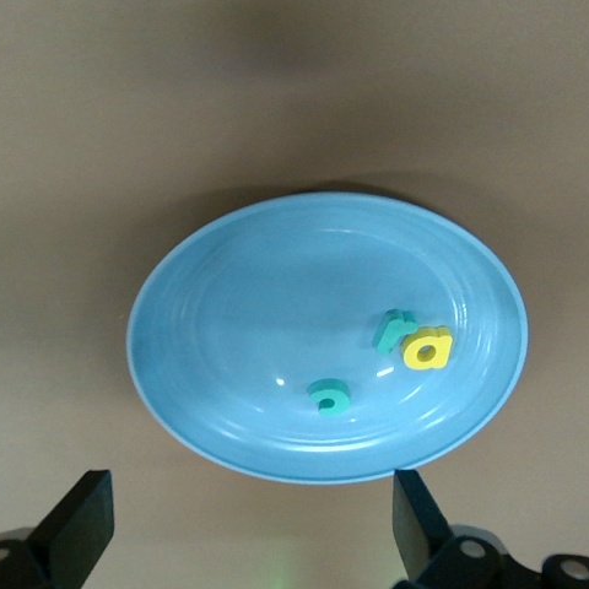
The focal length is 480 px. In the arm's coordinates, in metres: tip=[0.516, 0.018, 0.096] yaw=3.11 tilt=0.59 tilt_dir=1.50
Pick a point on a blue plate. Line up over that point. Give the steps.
Blue plate: pixel (265, 307)
Spot straight below the gripper: (268, 302)
Offset right in the image ≈ -0.002 m
Offset up in the image ≈ -0.003 m
Image right, in the arm's axes = (cos(yaw), sin(yaw)) = (cos(3.11), sin(3.11)) = (-1.000, 0.032)
Image up, in the arm's axes = (-sin(yaw), cos(yaw)) = (-0.032, -1.000)
Move = offset right * image right + offset up * image up = -0.002 * (-1.000, 0.032) + (-0.003) * (-0.032, -1.000) = (0.002, 0.003) m
Target = tip + move = (0.516, 0.018) + (0.002, 0.003) = (0.518, 0.021) m
Length of the move = sqrt(0.002^2 + 0.003^2) = 0.004 m
Lined up before the move (within 0.02 m)? 0.004 < 0.02, so yes
